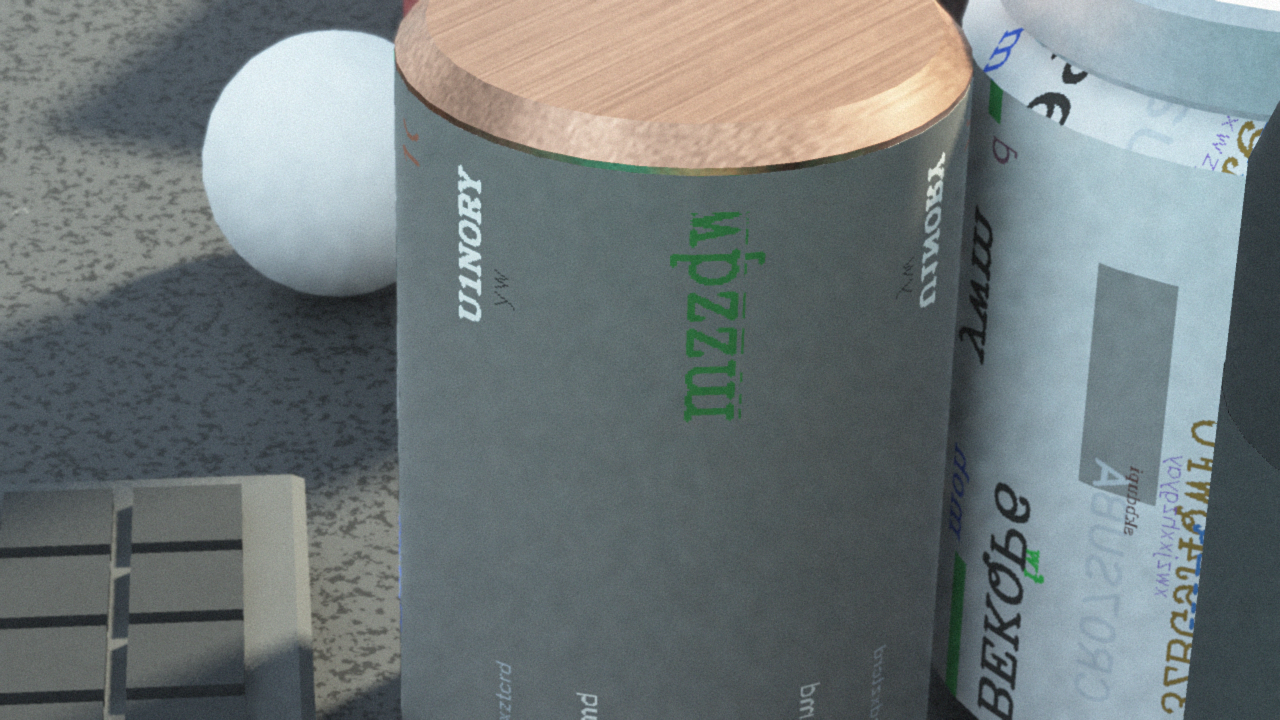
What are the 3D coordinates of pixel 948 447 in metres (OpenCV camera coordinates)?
(0.043, 0.012, 0.493)

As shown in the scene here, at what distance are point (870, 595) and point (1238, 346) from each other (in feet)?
0.40

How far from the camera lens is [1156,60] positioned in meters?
0.44

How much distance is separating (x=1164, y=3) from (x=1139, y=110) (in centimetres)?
1.5

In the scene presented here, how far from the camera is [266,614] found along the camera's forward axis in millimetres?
503

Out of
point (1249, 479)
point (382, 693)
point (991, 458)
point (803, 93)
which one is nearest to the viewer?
point (1249, 479)

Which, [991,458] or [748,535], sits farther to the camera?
[991,458]

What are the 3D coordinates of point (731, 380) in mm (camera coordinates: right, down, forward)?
(11, 3, 435)

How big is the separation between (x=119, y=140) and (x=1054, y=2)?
27.3cm

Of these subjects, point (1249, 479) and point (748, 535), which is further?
point (748, 535)

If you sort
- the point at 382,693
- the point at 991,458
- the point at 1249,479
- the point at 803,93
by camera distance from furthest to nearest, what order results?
the point at 382,693, the point at 991,458, the point at 803,93, the point at 1249,479

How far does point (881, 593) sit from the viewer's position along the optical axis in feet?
1.52

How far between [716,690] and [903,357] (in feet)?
0.16

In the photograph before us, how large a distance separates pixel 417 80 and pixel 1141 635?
4.81 inches

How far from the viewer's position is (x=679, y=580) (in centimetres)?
44.8

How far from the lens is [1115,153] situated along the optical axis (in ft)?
1.46

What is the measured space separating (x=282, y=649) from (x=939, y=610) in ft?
0.31

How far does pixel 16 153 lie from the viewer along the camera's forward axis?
2.197 feet

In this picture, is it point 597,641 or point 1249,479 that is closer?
point 1249,479

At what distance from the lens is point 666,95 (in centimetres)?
42.9

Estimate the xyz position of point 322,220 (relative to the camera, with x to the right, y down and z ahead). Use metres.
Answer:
(-0.053, -0.023, 0.594)

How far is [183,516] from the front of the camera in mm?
520

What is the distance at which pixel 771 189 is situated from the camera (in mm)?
424
